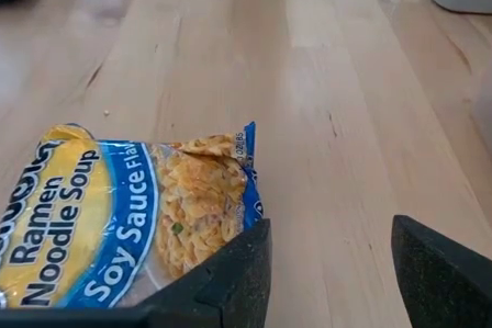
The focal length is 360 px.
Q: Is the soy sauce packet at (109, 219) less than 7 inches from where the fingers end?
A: yes
